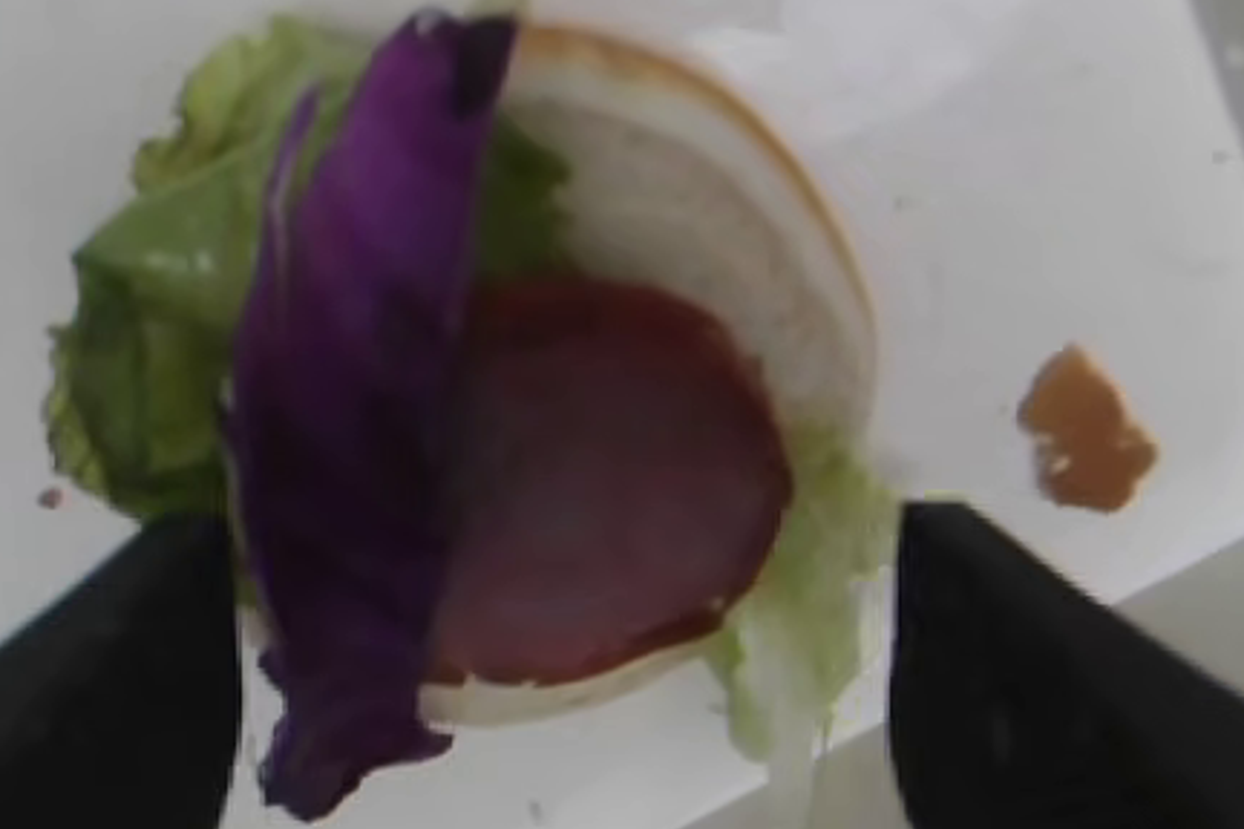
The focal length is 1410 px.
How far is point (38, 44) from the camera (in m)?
0.162
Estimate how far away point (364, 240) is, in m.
0.132
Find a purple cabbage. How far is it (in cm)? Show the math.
Position in the image: (358, 395)
Edges: (232, 403), (444, 422)
Apparent size = √((444 - 232)² + (422 - 403)²) = 213 px
Physical size ≈ 2.1 cm
Depth = focal length · physical size / apparent size = 1410 · 2.1 / 213 = 13.9 cm
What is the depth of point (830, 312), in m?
0.169
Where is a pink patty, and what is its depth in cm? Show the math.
Position in the image: (600, 485)
Edges: (448, 473), (787, 498)
Apparent size = √((787 - 448)² + (498 - 473)²) = 340 px
Physical size ≈ 3.8 cm
Depth = focal length · physical size / apparent size = 1410 · 3.8 / 340 = 15.8 cm
